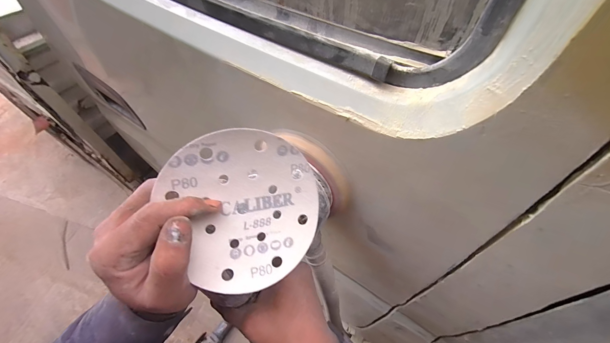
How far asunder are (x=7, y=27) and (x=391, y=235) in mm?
1091

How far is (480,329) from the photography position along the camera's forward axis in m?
0.365

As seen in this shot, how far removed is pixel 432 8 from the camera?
20.3cm

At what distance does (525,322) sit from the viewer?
0.984ft

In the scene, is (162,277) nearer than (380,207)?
Yes

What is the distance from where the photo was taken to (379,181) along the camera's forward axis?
28.5 cm

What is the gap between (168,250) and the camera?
194 mm

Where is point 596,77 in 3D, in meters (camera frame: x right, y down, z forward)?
(0.159, -0.051, 0.145)

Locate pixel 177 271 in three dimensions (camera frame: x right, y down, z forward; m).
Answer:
(-0.094, 0.074, 0.196)

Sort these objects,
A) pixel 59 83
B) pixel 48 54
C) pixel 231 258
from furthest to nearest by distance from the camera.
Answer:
pixel 59 83
pixel 48 54
pixel 231 258

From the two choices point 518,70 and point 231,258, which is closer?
point 518,70

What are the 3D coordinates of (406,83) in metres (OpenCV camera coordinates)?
(0.090, -0.078, 0.233)

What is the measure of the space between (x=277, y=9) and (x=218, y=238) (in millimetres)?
234

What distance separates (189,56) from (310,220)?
0.259m

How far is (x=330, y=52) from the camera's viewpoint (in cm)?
25.3

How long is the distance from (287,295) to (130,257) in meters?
0.159

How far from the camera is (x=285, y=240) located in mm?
252

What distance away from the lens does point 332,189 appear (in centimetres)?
32.0

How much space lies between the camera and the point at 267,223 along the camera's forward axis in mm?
249

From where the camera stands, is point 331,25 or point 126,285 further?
point 331,25

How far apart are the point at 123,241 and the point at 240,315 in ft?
0.481

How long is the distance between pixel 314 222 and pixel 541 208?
18.4 centimetres

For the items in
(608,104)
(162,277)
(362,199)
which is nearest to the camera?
(608,104)
